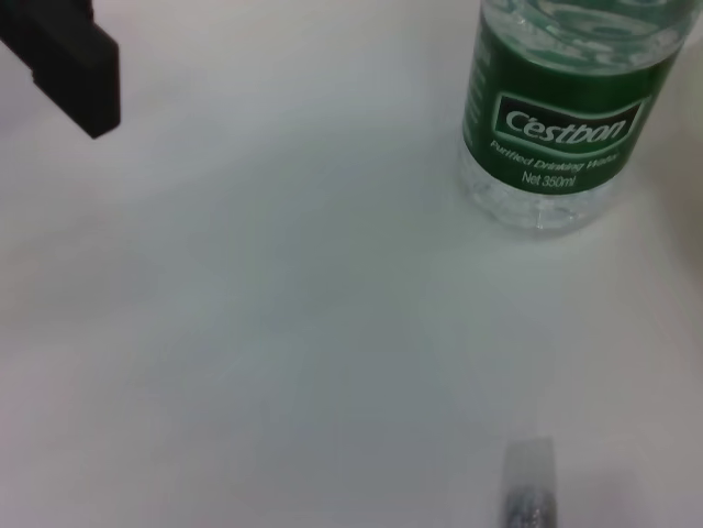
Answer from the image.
**From the viewpoint of this shot, is the knife near 529,493 under 30 cm away? Return a boolean.**
True

**Along the camera's viewing axis, how much farther is the spot at pixel 623,201 than the bottle near 560,110, in cm? A rough figure will do. Reply in plain English.**
The spot at pixel 623,201 sits 6 cm further back.

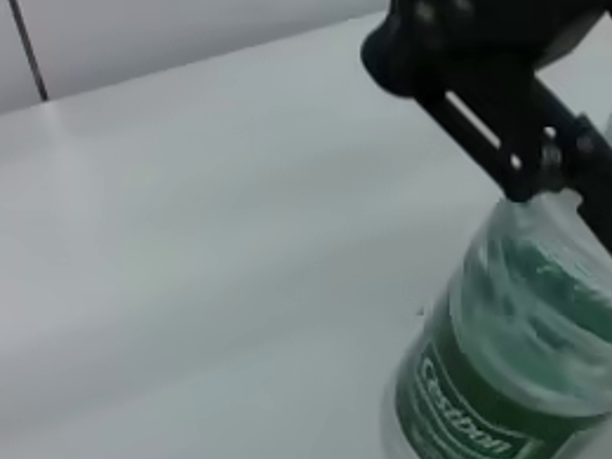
**From the viewpoint of this shot, is the bottle near 537,387 under 70 cm away? Return a boolean.**
True

